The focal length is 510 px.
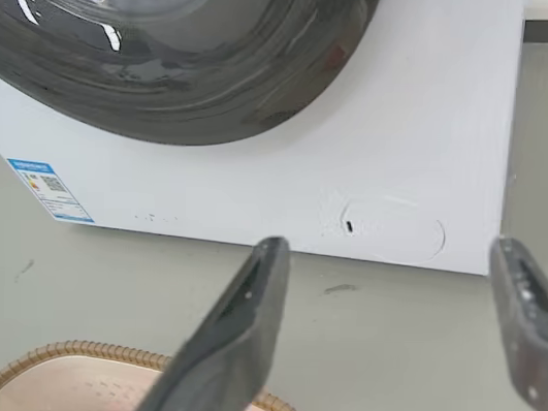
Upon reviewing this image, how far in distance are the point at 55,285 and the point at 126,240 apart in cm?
10.9

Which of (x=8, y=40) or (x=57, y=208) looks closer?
(x=8, y=40)

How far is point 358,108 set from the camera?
0.447 m

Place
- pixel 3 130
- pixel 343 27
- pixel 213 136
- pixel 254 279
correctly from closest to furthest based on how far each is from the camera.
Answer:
pixel 254 279 < pixel 343 27 < pixel 213 136 < pixel 3 130

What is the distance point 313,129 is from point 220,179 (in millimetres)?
154

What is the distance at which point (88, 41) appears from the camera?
0.480 meters

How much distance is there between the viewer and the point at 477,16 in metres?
0.346

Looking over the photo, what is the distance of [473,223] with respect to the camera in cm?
49.3

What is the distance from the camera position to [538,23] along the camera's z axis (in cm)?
89.2

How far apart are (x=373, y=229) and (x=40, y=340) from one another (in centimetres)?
44.4

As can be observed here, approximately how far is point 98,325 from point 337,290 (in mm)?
305

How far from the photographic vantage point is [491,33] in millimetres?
350

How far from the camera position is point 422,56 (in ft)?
1.266

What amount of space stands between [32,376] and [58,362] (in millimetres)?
25

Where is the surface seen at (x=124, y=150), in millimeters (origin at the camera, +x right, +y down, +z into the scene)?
(-165, -62, 627)

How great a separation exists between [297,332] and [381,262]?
0.449ft

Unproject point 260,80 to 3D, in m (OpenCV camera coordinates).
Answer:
(-0.009, -0.095, 0.402)

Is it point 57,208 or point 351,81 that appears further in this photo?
point 57,208

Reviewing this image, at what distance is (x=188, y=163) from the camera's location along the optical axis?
0.600 metres

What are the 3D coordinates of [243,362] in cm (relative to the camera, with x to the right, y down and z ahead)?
(-0.5, 2.7, 9.0)

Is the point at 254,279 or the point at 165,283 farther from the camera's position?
the point at 165,283

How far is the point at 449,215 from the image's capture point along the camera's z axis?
0.498 metres

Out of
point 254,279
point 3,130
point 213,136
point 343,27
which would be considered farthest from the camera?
point 3,130
